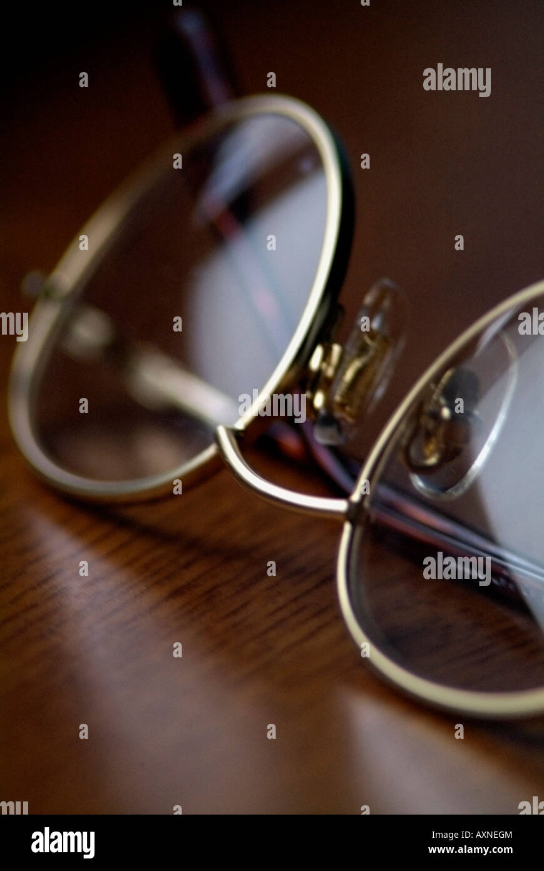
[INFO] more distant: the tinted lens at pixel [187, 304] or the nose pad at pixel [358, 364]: tinted lens
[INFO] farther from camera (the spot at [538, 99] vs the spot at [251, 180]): spot at [538, 99]
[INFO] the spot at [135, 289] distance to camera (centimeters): 15.2
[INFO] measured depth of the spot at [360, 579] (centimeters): 11.9
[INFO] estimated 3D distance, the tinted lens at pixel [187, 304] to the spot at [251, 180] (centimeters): 1.4
